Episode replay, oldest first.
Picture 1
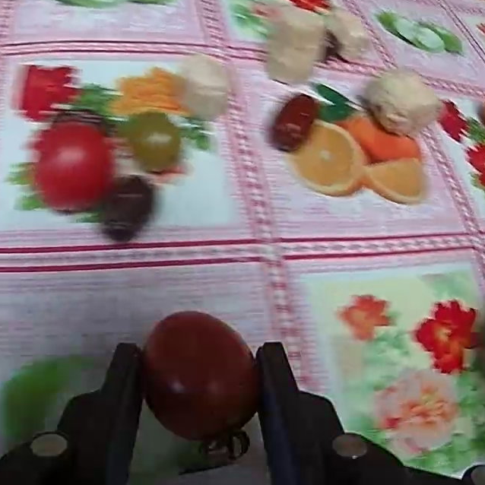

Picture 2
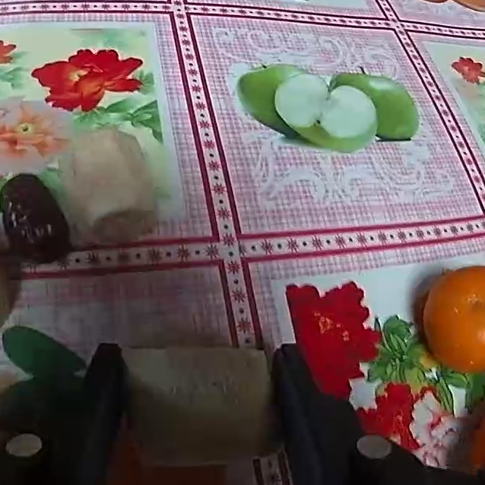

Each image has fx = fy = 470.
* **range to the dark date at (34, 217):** 12.3 centimetres.
